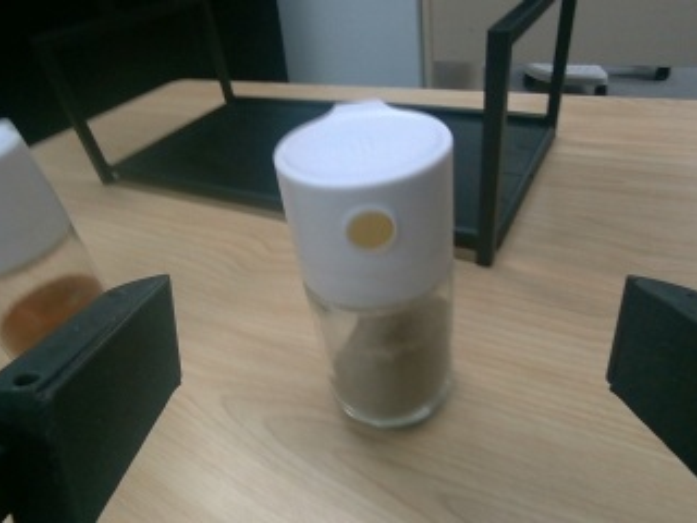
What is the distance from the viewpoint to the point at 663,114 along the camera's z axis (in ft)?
1.447

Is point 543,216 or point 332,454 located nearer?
point 332,454

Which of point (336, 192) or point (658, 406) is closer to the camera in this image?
point (658, 406)

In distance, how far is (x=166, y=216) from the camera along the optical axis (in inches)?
16.21

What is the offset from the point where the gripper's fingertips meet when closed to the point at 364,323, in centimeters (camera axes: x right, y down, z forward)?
(-0.3, 1.4, 5.8)

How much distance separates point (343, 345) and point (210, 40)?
1.573ft

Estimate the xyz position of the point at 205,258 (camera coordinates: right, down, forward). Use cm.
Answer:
(-10.7, -0.2, 35.4)

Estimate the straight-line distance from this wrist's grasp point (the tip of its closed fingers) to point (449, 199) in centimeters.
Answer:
5.9

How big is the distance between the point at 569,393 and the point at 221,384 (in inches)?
6.87

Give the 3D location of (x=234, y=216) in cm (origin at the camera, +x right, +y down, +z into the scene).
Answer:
(-9.6, -3.7, 39.7)

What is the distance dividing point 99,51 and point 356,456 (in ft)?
3.717

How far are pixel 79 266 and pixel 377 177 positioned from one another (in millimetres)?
178

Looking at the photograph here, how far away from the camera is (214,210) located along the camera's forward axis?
0.411m

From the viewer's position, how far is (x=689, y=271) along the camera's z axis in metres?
0.269

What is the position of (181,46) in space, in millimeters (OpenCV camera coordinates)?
(-439, -565, 1244)

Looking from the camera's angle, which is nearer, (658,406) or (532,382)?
(658,406)

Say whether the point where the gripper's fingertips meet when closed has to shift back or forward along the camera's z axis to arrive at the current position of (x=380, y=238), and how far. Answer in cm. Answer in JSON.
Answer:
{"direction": "forward", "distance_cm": 3.3}

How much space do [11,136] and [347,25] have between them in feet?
5.761

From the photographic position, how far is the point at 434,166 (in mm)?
142

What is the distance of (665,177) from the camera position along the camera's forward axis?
0.351 meters

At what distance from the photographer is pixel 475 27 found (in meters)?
1.557

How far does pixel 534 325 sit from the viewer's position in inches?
10.01

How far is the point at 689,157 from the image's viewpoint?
0.371m

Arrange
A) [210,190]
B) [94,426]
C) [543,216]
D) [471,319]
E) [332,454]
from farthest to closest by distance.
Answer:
1. [210,190]
2. [543,216]
3. [471,319]
4. [332,454]
5. [94,426]

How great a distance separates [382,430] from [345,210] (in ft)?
0.400

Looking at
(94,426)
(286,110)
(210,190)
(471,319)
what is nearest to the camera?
(94,426)

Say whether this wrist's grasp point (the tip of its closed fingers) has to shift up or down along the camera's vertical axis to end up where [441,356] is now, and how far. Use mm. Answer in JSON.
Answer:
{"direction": "down", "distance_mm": 31}
